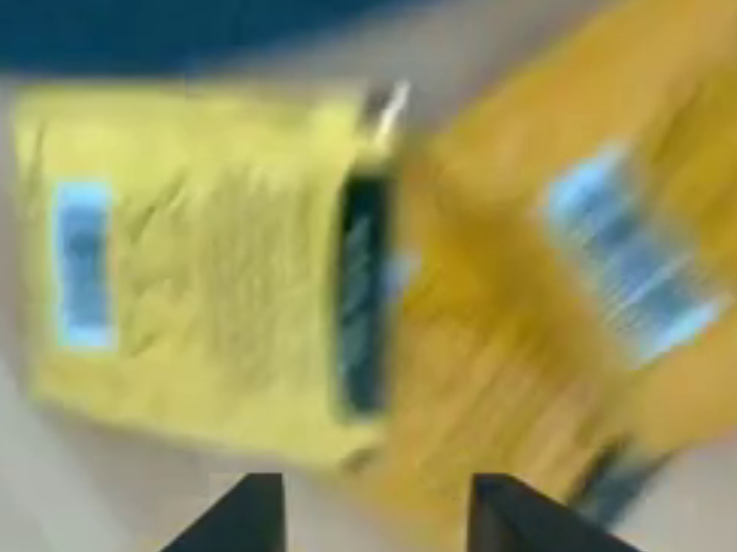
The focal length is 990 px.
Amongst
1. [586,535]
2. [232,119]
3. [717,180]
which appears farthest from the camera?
[232,119]

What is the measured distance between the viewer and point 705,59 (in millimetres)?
146

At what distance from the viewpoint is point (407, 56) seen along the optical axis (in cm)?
16.3

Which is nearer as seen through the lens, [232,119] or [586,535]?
[586,535]

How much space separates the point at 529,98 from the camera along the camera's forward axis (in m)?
0.154

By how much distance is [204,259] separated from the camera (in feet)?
0.569

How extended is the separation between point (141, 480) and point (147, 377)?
0.096ft

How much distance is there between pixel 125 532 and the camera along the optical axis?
20.3cm

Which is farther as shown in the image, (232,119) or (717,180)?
(232,119)

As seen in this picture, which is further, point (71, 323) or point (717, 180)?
point (71, 323)

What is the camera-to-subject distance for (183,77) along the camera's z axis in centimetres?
17.2

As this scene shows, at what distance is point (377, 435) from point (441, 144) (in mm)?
52

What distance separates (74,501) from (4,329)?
0.131 ft

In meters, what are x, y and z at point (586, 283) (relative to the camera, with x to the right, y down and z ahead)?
(0.034, 0.001, 0.157)

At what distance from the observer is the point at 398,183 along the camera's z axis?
0.163 metres

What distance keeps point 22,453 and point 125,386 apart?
0.131 feet

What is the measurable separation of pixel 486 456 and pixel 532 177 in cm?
4.9

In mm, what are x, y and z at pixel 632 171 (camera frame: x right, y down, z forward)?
(39, -15, 151)

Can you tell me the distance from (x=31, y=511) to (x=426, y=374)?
0.099 m

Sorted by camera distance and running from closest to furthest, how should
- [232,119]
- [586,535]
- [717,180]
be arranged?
1. [586,535]
2. [717,180]
3. [232,119]

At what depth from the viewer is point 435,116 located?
165 mm

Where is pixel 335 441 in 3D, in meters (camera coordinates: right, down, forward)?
(-0.006, 0.030, 0.177)

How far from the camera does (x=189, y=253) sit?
0.174 metres
